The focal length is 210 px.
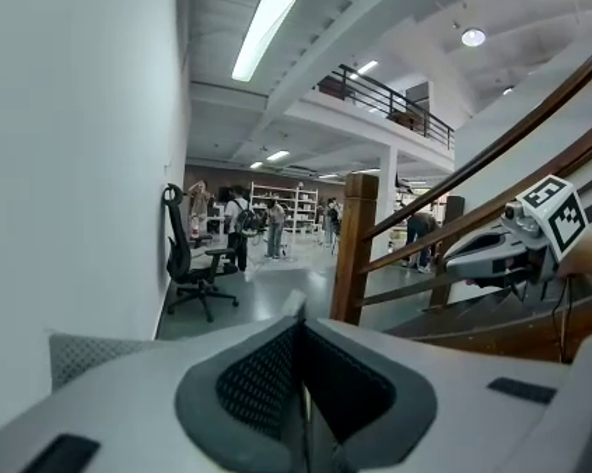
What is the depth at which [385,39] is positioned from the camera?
332.1 cm

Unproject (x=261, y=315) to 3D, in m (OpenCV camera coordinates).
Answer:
(-0.325, 0.743, 1.918)

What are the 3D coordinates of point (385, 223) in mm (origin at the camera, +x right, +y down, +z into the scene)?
(480, -67, 1080)

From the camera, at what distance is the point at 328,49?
1311 mm

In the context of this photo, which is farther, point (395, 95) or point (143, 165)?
point (395, 95)

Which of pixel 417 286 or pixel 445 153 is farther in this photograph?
pixel 445 153

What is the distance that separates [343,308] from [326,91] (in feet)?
11.406

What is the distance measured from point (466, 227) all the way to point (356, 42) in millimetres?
1525

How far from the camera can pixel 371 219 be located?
48.79 inches

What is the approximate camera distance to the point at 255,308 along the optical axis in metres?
2.034

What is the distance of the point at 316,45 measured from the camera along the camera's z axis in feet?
4.673

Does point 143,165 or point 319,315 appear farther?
point 319,315

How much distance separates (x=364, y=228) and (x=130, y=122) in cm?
130.6

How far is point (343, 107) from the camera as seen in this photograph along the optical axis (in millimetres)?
2987

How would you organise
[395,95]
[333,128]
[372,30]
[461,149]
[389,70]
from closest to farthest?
[372,30] → [461,149] → [333,128] → [395,95] → [389,70]

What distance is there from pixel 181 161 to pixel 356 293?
272.0cm

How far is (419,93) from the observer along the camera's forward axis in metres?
4.684

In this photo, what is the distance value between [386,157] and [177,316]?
13.380 ft

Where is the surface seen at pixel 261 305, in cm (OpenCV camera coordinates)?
(-35.5, 71.1, 210.8)

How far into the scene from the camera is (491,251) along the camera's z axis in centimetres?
21.1

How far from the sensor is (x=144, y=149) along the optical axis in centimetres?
93.1

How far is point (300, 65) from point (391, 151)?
261.8 cm

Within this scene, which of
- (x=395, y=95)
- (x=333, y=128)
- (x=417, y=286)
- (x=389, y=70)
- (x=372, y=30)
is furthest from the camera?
(x=389, y=70)
